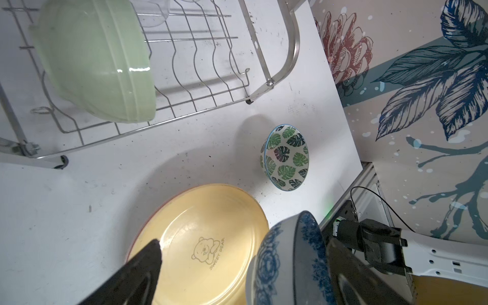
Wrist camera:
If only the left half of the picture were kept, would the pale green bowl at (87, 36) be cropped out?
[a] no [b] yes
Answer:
a
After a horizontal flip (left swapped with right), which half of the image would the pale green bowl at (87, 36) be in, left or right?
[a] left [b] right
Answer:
b
